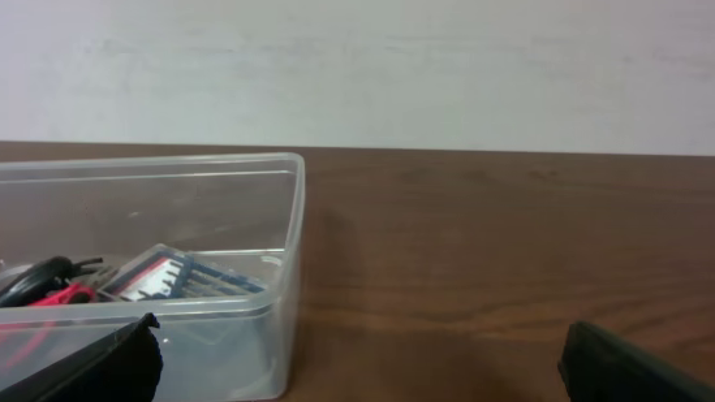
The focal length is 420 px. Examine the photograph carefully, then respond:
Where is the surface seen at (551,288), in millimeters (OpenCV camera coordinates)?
(165, 74, 358)

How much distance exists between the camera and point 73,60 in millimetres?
594

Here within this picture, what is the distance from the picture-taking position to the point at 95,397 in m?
0.076

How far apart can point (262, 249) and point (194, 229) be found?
0.066 m

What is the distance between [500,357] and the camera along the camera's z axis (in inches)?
11.74

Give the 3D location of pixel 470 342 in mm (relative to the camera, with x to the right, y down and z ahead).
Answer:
(83, 104, 309)

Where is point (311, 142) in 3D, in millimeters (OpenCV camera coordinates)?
(-67, -86, 621)

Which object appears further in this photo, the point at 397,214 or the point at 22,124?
the point at 22,124

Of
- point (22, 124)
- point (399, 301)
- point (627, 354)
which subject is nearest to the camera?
point (627, 354)

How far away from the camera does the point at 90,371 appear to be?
74 mm

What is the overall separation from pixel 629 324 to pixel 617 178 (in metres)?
0.261

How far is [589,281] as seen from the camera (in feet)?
1.192

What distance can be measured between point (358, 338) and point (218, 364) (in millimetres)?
109

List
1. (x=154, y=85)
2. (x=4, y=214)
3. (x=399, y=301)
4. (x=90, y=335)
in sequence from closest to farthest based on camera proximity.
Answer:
(x=90, y=335), (x=399, y=301), (x=4, y=214), (x=154, y=85)

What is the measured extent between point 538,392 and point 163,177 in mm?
337

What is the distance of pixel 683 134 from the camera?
22.25 inches

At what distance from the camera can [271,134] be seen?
0.622 m

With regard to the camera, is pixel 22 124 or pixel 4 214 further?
pixel 22 124

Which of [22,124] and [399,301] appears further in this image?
[22,124]

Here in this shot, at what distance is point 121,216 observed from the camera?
0.387 m

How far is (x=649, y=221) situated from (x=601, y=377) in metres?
0.446

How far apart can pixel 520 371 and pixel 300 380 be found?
150 mm

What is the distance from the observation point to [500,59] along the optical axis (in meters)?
0.539
